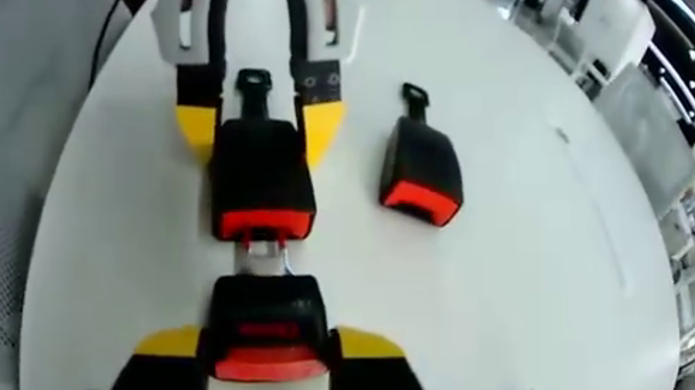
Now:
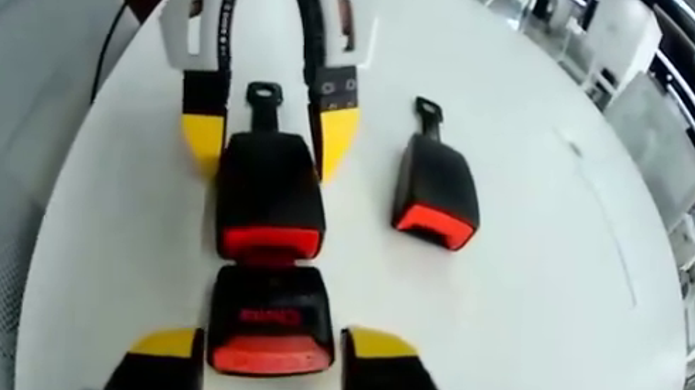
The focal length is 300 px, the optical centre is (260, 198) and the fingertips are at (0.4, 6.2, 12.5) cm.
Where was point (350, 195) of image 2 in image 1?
[339, 175]
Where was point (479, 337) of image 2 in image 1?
[465, 311]
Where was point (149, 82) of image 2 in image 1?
[144, 71]
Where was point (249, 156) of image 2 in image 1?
[241, 142]
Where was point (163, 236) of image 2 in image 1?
[161, 222]
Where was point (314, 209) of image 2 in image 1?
[305, 193]
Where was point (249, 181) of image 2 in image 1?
[242, 167]
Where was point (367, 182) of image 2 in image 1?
[355, 162]
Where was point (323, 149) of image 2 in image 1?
[306, 140]
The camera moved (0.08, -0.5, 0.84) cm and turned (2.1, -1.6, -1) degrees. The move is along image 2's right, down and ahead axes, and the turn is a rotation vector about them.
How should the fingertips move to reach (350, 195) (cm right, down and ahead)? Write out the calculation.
Same point in image 1: (339, 175)
Lens distortion: small
Without the rotation = (339, 175) rotated by (-2.1, 1.6, 1) degrees = (348, 187)
Parallax in y = 187 − 195 = -8 px, too small to triangulate
Depth ≈ 17.5 cm
Right of the camera ≈ 5.4 cm
Down from the camera ≈ -0.2 cm
From the fingertips = (right, down, depth) − fingertips = (5.4, -0.2, 17.5) − (0.4, 6.2, 12.5) = (5.0, -6.4, 5.0) cm
Between the fingers? no
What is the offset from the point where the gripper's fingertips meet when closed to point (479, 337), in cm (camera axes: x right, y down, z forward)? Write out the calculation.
Same point in image 1: (465, 311)
Lens distortion: too large to triangulate
Depth ≈ 12.3 cm
Right of the camera ≈ 12.5 cm
Down from the camera ≈ 7.9 cm
From the fingertips = (right, down, depth) − fingertips = (12.5, 7.9, 12.3) − (0.4, 6.2, 12.5) = (12.1, 1.7, -0.2) cm
Between the fingers? no
